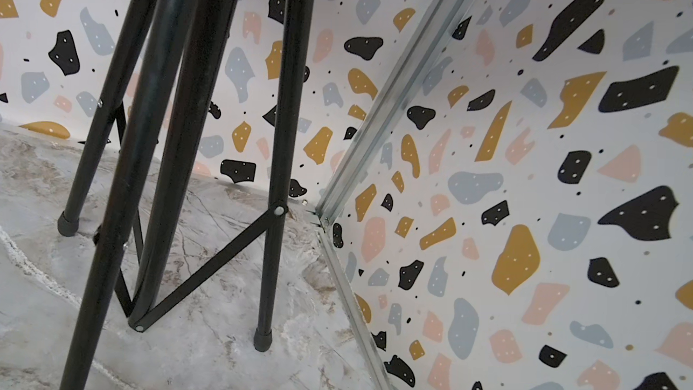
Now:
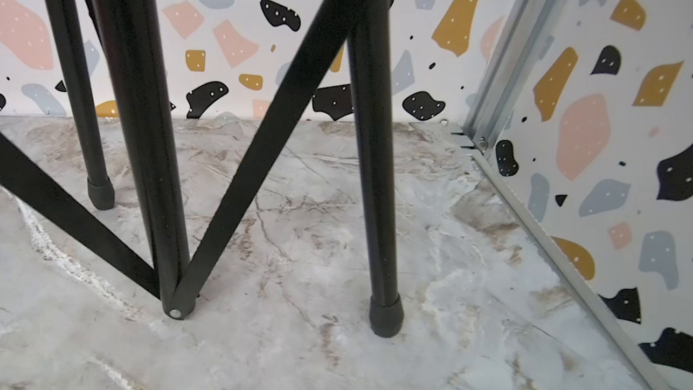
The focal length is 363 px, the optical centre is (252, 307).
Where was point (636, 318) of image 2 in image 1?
[384, 348]
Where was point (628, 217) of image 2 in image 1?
[386, 292]
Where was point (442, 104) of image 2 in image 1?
[305, 190]
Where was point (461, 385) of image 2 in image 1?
[296, 380]
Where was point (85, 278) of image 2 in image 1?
[62, 293]
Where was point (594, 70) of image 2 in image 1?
[382, 204]
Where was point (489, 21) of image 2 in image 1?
[336, 150]
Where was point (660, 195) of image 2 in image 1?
[399, 285]
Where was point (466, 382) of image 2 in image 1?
[298, 378]
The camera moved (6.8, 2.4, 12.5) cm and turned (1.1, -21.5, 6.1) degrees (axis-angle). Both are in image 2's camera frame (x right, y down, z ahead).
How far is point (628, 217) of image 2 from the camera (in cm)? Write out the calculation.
Match in image 1: (386, 292)
Lens distortion: small
Corrected for the turn = (386, 292) rotated by (-1.1, 21.5, -6.1) degrees = (573, 270)
Disparity in x = 573 − 628 = -55 px
Pixels from centre = 573 − 252 = 321 px
Depth = (focal length × move right − pixels from centre × move ahead) / disparity = (363 × 6.8 − 321 × 12.5) / (-55) = (2468.4 − 4012.5) / (-55) = -1544.1 / (-55) = 28.1 cm
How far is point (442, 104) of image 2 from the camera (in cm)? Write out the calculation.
Match in image 1: (305, 190)
Lens distortion: small, but non-square pixels can throw off triangulation
Depth ≈ 39.9 cm
